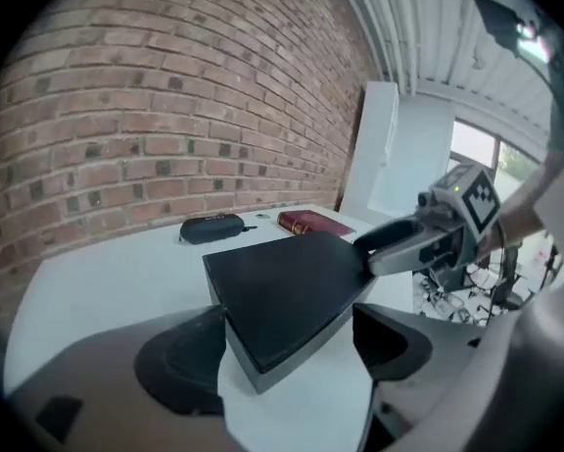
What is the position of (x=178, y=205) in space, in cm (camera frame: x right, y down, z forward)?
(-32.0, -6.5, 40.7)

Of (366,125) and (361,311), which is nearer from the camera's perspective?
(361,311)

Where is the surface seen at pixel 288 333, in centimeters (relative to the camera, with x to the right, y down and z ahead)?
(0.3, 7.0, 8.2)

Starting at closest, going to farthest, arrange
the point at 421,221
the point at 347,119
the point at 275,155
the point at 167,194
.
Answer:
the point at 421,221 < the point at 167,194 < the point at 275,155 < the point at 347,119

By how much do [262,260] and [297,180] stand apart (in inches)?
28.80

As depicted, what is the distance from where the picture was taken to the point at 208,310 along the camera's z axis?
0.069 metres

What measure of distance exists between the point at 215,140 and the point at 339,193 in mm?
1222

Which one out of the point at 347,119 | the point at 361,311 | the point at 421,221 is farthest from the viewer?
the point at 347,119

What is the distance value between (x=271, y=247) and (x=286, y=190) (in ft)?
2.105

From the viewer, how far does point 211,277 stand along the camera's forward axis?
11.0 cm

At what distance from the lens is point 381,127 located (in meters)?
0.941

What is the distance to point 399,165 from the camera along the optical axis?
5.724ft

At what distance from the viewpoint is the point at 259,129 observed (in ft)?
1.699

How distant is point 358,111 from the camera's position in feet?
3.541

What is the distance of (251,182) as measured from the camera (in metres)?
0.588

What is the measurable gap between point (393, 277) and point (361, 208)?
40.73 inches

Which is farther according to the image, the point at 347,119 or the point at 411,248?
the point at 347,119

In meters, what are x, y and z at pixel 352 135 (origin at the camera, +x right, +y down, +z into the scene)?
(0.629, -0.834, 1.147)

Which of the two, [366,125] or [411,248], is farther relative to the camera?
[366,125]

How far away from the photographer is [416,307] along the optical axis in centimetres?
116.2

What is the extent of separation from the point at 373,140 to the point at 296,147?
815mm

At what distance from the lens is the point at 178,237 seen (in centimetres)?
34.4

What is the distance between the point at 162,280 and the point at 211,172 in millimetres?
364
